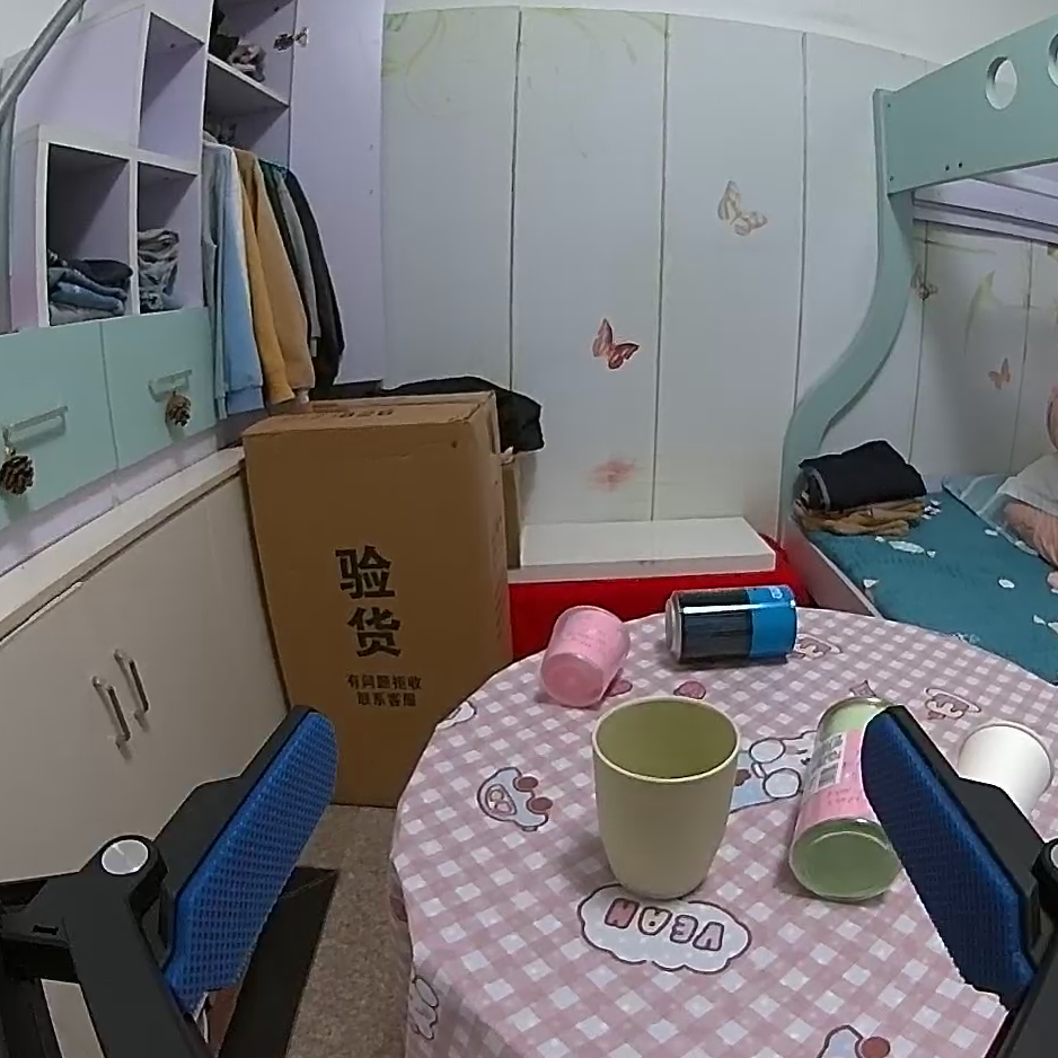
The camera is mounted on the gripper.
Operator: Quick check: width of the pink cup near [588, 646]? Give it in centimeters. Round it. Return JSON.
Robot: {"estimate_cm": 6}
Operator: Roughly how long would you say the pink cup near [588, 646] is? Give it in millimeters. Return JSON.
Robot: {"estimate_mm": 86}
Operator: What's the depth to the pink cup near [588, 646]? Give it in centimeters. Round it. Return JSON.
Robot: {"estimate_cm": 55}
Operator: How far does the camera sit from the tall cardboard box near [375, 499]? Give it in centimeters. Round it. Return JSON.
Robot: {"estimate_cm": 114}
